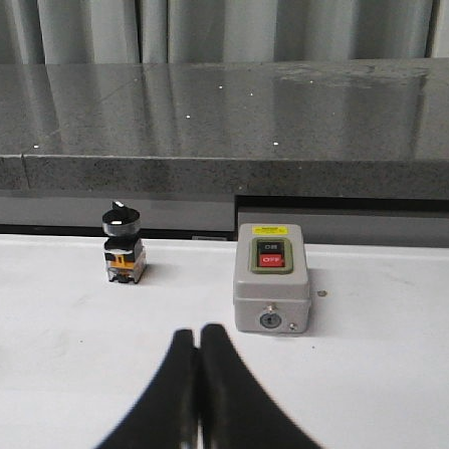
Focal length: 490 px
Operator: the grey switch box near (272, 300) how wide
[centimeters]
Robot: 5.5
